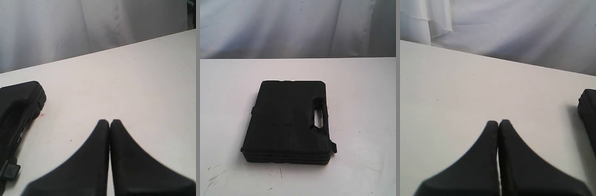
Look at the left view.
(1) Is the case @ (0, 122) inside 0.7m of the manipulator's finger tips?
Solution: yes
